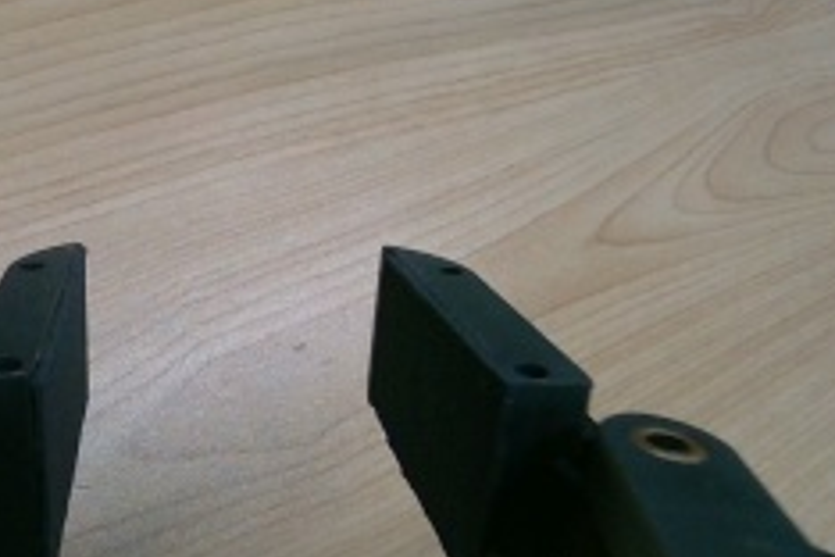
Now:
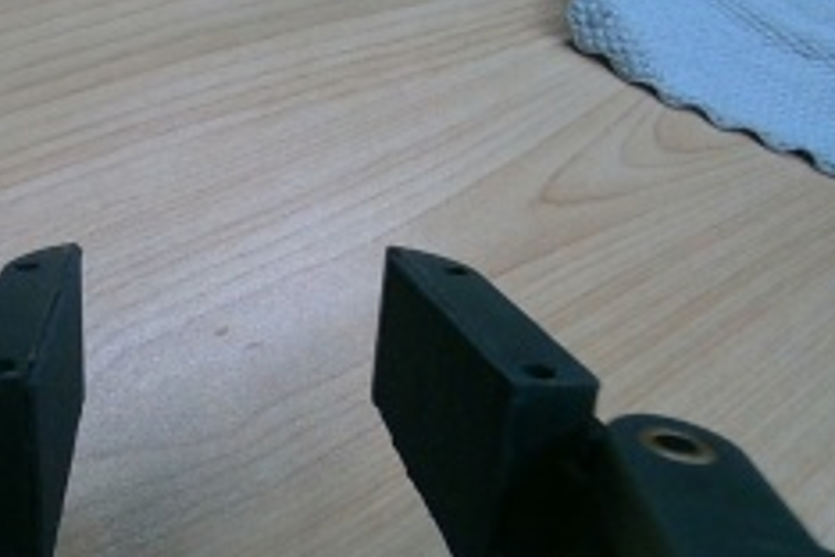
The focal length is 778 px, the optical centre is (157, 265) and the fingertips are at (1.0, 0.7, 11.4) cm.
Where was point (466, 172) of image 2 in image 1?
[525, 210]
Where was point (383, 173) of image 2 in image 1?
[448, 206]
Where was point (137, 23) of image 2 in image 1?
[215, 52]
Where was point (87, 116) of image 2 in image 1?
[171, 138]
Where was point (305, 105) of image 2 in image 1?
[374, 138]
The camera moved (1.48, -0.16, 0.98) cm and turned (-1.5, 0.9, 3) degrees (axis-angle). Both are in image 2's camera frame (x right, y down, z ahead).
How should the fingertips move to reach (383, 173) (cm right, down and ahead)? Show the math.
In image 1: (448, 206)
Lens distortion: small
With the camera's turn undone = (448, 206) rotated by (1.5, -0.9, -3) degrees = (431, 171)
Disparity in x = 431 − 383 = 48 px
Pixels from centre = 431 − 157 = 274 px
Depth = (focal length × move right − pixels from centre × move ahead) ÷ disparity = (778 × 1.48 − 274 × 0.98) ÷ 48 = (1151.44 − 268.52) ÷ 48 = 882.92 ÷ 48 = 18.4 cm
Right of the camera = (x − centre x) × depth ÷ focal length = (383 − 157) × 18.4 ÷ 778 = 5.3 cm
Down from the camera = (y − centre y) × depth ÷ focal length = (173 − 265) × 18.4 ÷ 778 = -2.2 cm
Offset = (right, down, depth) − fingertips = (5.3, -2.2, 18.4) − (1.0, 0.7, 11.4) = (4.3, -2.9, 7.0) cm
Is that point where the fingertips would close? no
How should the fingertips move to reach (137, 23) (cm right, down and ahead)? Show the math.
In image 1: (215, 52)
Lens distortion: small
With the camera's turn undone = (215, 52) rotated by (1.5, -0.9, -3) degrees = (191, 28)
Disparity in x = 191 − 137 = 54 px
Pixels from centre = 191 − 157 = 34 px
Depth = (focal length × move right − pixels from centre × move ahead) ÷ disparity = (778 × 1.48 − 34 × 0.98) ÷ 54 = (1151.44 − 33.32) ÷ 54 = 1118.12 ÷ 54 = 20.7 cm
Right of the camera = (x − centre x) × depth ÷ focal length = (137 − 157) × 20.7 ÷ 778 = -0.5 cm
Down from the camera = (y − centre y) × depth ÷ focal length = (23 − 265) × 20.7 ÷ 778 = -6.4 cm
Offset = (right, down, depth) − fingertips = (-0.5, -6.4, 20.7) − (1.0, 0.7, 11.4) = (-1.5, -7.1, 9.3) cm
Is that point where the fingertips would close? no
